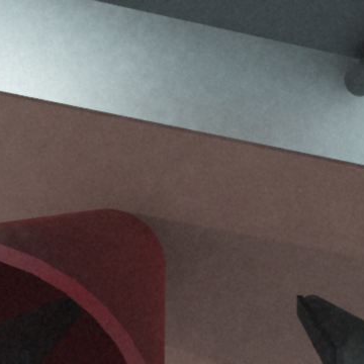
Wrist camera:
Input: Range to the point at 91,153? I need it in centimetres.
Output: around 15.2 centimetres
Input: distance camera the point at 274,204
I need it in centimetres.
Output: around 14.6 centimetres
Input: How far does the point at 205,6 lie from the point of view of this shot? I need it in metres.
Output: around 0.688 metres
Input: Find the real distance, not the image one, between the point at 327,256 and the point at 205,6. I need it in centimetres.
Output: around 69.2 centimetres
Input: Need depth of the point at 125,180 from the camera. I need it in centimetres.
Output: around 15.2 centimetres
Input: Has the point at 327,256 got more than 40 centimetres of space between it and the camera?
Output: no
